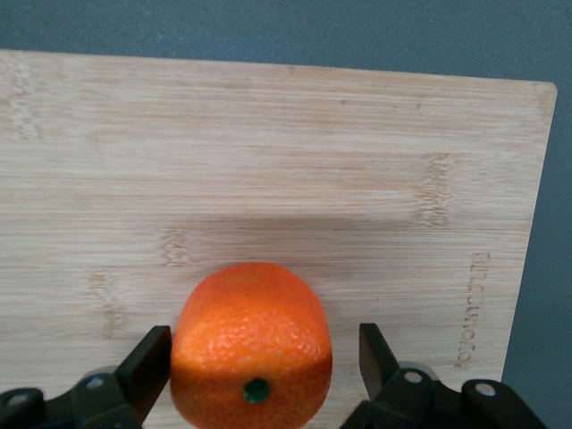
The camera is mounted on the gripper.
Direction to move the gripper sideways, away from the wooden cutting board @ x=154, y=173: right.
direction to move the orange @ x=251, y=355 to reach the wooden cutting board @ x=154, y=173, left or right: left
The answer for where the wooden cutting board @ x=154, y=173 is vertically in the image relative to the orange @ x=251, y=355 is up.
